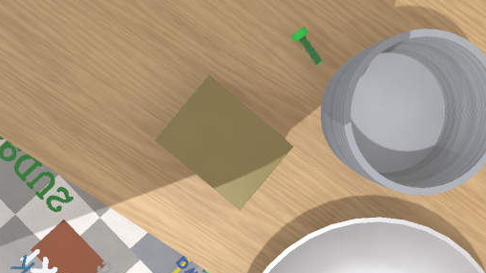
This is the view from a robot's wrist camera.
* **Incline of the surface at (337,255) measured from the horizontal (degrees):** 30
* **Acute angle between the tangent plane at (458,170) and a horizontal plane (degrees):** 89
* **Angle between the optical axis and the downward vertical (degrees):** 8
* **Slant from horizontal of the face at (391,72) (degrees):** 0
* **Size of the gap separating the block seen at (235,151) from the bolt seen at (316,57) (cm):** 5.3
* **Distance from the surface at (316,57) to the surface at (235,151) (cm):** 8.7
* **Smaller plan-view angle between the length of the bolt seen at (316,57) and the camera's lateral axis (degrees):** 54
